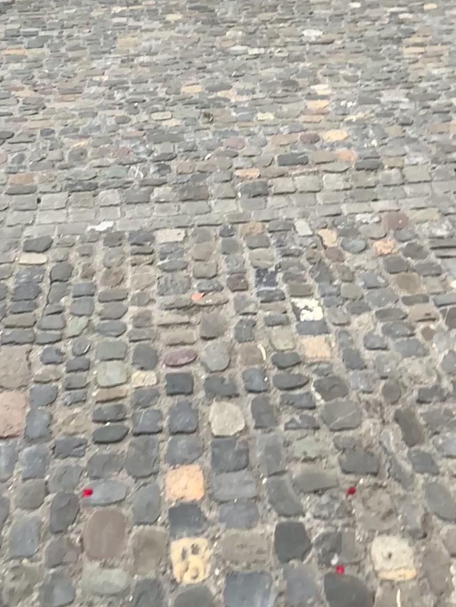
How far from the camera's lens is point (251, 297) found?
263 centimetres

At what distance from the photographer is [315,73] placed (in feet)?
13.7

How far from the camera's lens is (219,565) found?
5.87ft

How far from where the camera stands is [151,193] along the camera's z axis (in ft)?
10.6

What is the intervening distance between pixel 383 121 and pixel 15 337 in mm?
1986

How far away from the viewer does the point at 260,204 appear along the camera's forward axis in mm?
3118

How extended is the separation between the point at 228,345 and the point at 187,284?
0.35 meters

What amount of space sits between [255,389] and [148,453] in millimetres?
355

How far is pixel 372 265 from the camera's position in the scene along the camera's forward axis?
2752 millimetres

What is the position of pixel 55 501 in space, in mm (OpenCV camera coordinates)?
(-391, 447, 1954)

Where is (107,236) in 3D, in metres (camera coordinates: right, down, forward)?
(-0.42, -0.23, 2.96)

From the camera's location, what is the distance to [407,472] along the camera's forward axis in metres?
2.00

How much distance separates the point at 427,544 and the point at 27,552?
0.85 metres

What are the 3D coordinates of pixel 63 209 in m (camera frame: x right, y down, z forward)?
(-0.61, -0.35, 3.14)

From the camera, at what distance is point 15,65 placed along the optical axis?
14.4 feet

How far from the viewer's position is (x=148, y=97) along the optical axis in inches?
158
